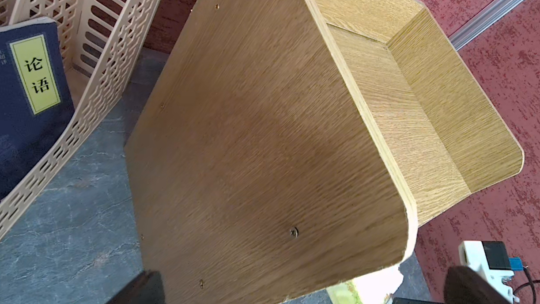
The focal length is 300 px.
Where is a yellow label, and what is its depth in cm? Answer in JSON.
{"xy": [30, 53], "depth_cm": 31.3}
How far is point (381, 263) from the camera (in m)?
0.152
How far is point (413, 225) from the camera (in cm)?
14.5
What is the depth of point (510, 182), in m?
0.715
